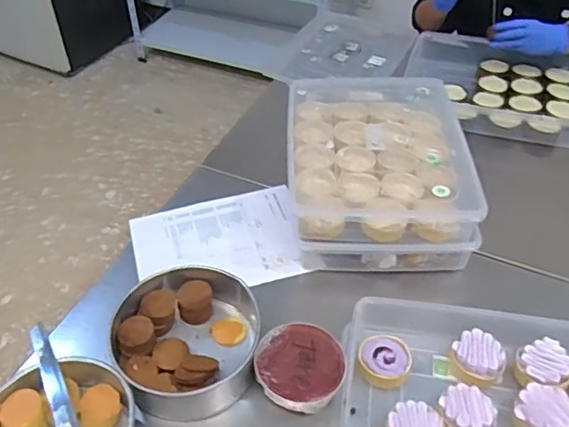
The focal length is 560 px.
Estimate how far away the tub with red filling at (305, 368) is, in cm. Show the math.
Opposite edges: (254, 368), (345, 368)
True size ≈ 12.3 cm
Size in pixels = 345 - 254 = 91 px
Distance from the camera = focal length · true size / size in pixels = 560 · 12.3 / 91 = 75.7 cm
